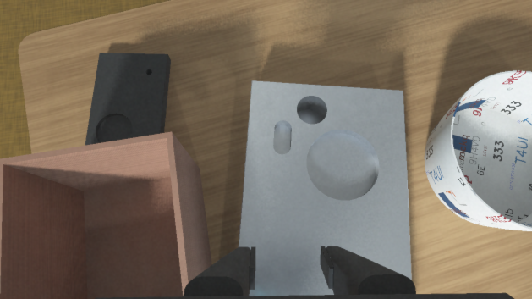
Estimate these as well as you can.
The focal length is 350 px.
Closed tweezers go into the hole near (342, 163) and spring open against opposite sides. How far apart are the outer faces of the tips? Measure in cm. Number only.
5
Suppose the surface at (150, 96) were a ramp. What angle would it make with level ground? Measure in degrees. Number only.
0
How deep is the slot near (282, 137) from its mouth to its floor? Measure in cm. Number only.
1
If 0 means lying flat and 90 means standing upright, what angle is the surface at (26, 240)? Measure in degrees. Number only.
90
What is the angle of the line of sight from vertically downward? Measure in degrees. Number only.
16
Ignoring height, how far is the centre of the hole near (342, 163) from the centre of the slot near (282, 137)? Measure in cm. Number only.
5
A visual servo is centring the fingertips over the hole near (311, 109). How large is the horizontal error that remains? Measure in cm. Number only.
11
